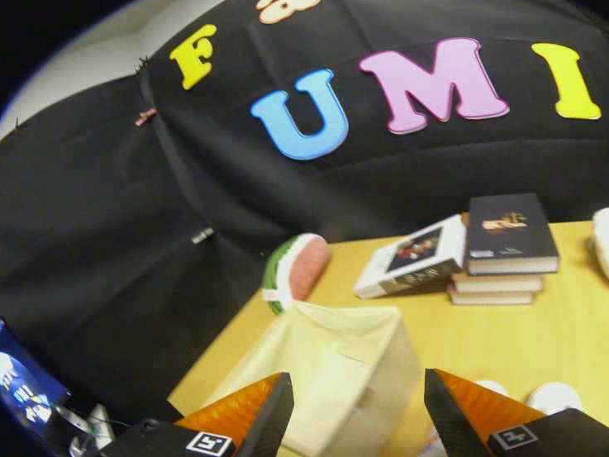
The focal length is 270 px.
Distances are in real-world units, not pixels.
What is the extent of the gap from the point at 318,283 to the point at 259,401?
0.691 meters

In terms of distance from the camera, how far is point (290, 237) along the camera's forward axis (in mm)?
1085

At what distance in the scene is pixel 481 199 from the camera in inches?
22.32

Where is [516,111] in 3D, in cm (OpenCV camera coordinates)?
(53.1, -39.8, 49.8)

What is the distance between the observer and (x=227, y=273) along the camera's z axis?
49.17 inches

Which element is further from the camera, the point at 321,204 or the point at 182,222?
the point at 182,222

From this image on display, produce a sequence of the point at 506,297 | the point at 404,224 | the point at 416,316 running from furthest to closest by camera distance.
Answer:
1. the point at 404,224
2. the point at 416,316
3. the point at 506,297

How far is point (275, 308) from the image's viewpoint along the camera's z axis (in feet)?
2.267

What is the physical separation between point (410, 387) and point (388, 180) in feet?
2.162

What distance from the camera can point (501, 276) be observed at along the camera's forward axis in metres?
0.361

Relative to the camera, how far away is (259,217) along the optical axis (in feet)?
3.634

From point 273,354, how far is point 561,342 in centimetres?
47.1

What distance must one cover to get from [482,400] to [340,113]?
833 mm

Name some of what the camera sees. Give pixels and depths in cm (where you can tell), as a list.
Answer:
- yellow table (600,346)
- watermelon-slice toy (295,270): 71.0 cm

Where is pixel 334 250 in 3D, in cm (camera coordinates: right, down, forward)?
(10.3, 8.9, 93.8)

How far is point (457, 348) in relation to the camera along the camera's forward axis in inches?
14.10

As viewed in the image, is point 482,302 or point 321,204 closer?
point 482,302

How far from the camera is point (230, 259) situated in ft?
4.037
